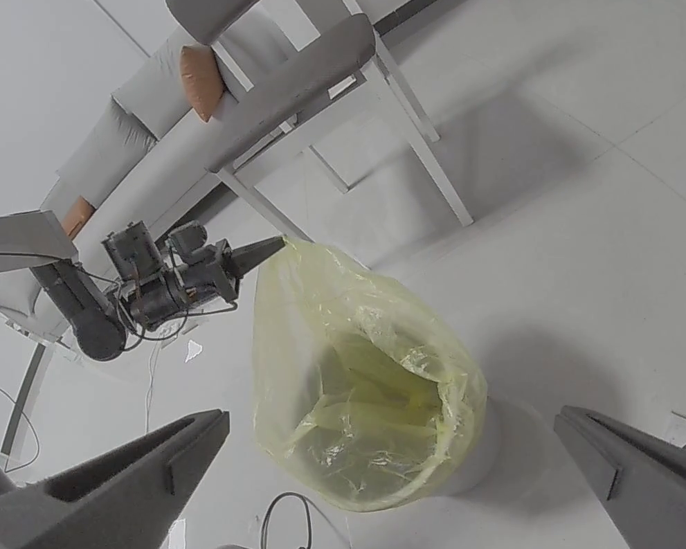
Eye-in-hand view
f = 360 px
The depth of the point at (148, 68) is 1.65 metres.
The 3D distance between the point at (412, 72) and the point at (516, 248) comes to 1.06 metres.
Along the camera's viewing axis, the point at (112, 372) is 1.60 metres out.
